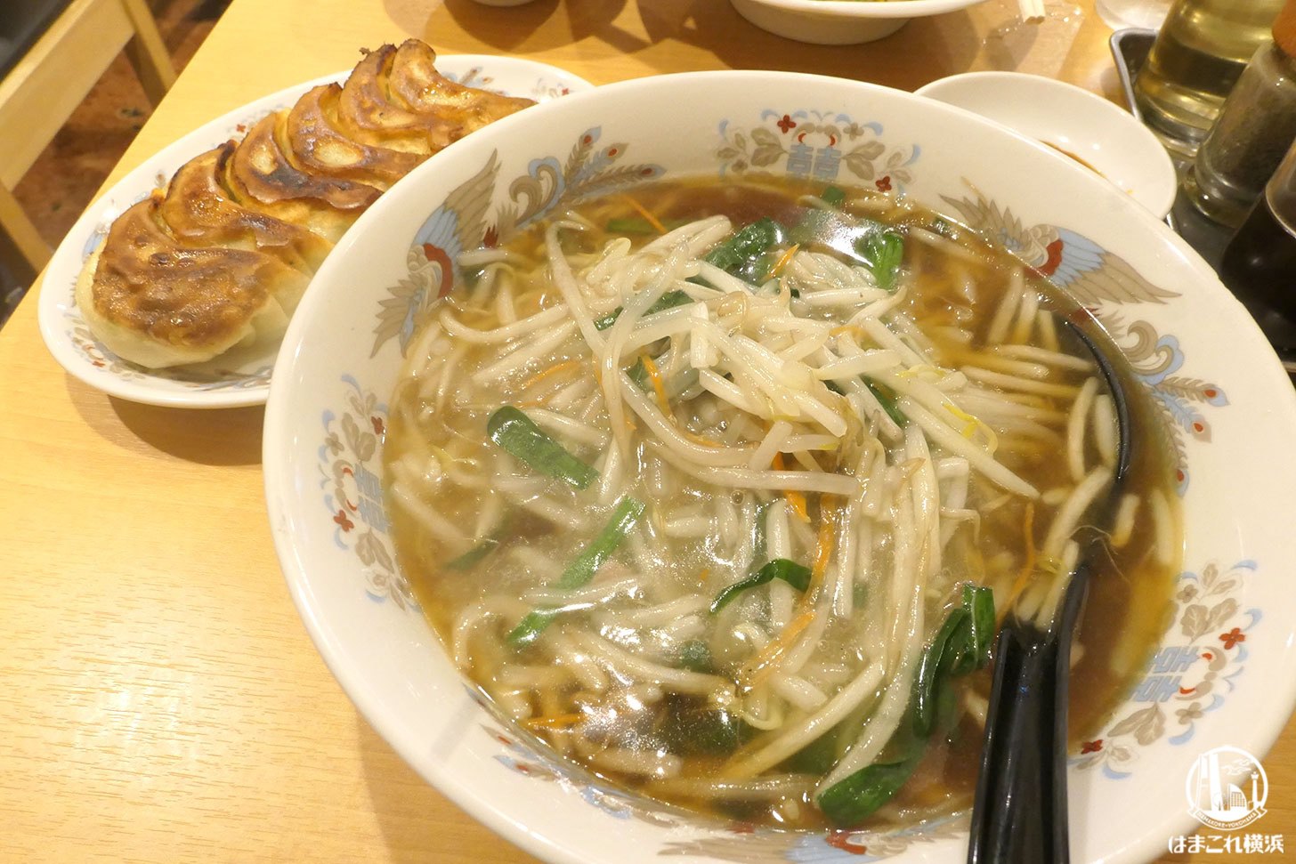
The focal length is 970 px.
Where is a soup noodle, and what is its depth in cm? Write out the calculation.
Location: (767, 492)
Endpoints: (392, 434), (1176, 563)
Size in pixels = sqrt((1176 - 392)^2 + (563 - 434)^2) = 795 px
Real size ≈ 17.9 cm
Distance = focal length * real size / size in pixels = 970 * 17.9 / 795 = 21.8 cm
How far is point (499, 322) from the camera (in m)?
0.247
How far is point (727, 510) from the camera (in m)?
0.218
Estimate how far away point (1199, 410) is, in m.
0.218
